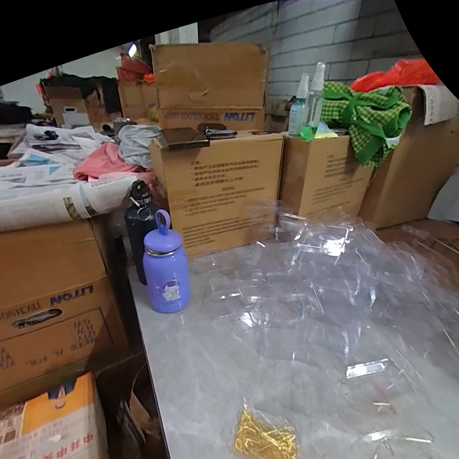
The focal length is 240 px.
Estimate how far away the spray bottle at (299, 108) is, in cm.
53.2
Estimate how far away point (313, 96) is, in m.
0.48
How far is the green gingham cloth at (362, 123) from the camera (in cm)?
56.0
